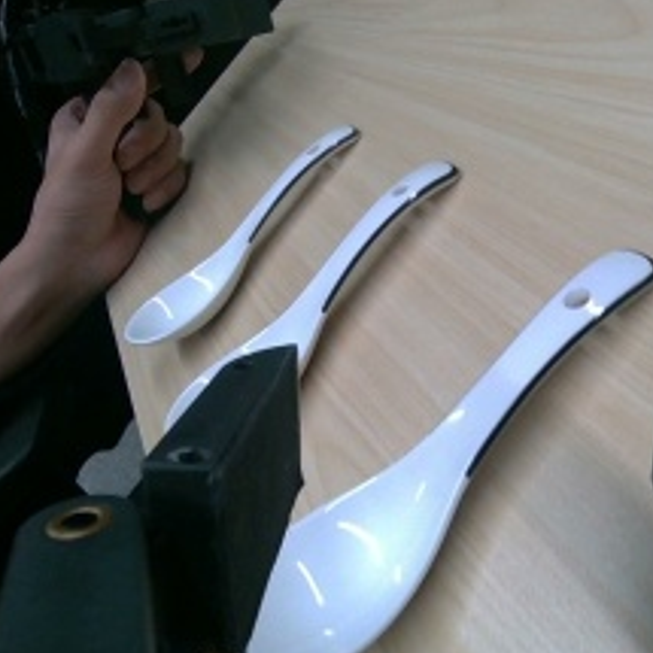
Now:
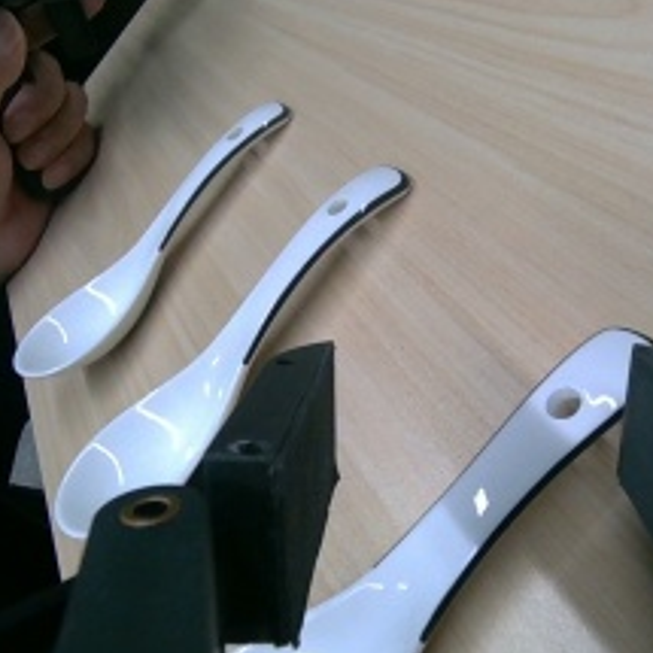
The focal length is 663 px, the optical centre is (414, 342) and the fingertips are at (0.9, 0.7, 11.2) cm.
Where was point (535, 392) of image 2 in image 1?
[554, 297]
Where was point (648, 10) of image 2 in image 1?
[647, 31]
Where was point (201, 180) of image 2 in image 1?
[284, 187]
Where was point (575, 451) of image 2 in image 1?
[584, 329]
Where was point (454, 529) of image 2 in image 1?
[486, 402]
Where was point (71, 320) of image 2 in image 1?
[174, 299]
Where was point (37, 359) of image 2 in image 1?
[144, 331]
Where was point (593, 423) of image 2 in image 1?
[599, 310]
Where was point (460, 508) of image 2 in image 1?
[490, 387]
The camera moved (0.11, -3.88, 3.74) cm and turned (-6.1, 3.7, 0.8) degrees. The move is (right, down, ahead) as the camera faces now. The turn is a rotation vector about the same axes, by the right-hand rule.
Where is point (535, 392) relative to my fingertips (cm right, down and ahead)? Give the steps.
Match in image 1: (554, 297)
Lens distortion: small
Corrected for the turn = (554, 297) rotated by (6.1, -3.7, -0.8) degrees = (510, 225)
Shift in y = 225 − 392 = -167 px
Pixels from centre = 225 − 342 = -117 px
Depth = (focal length × move down − pixels from centre × move ahead) / shift = (663 × (-3.88) − (-117) × 3.74) / (-167) = (-2572.44 − (-437.58)) / (-167) = -2134.86 / (-167) = 12.8 cm
Right of the camera = (x − centre x) × depth / focal length = (535 − 414) × 12.8 / 663 = 2.3 cm
Down from the camera = (y − centre y) × depth / focal length = (392 − 342) × 12.8 / 663 = 1.0 cm
From the fingertips = (right, down, depth) − fingertips = (2.3, 1.0, 12.8) − (0.9, 0.7, 11.2) = (1.4, 0.3, 1.6) cm
Between the fingers? maybe
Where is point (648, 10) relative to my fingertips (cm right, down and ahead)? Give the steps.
Match in image 1: (647, 31)
Lens distortion: small
Corrected for the turn = (647, 31) rotated by (6.1, -3.7, -0.8) degrees = (607, -55)
Shift in y = -55 − 10 = -65 px
Pixels from centre = -55 − 342 = -397 px
Depth = (focal length × move down − pixels from centre × move ahead) / shift = (663 × (-3.88) − (-397) × 3.74) / (-65) = (-2572.44 − (-1484.78)) / (-65) = -1087.66 / (-65) = 16.7 cm
Right of the camera = (x − centre x) × depth / focal length = (648 − 414) × 16.7 / 663 = 5.9 cm
Down from the camera = (y − centre y) × depth / focal length = (10 − 342) × 16.7 / 663 = -8.4 cm
From the fingertips = (right, down, depth) − fingertips = (5.9, -8.4, 16.7) − (0.9, 0.7, 11.2) = (5.0, -9.1, 5.5) cm
Between the fingers? no
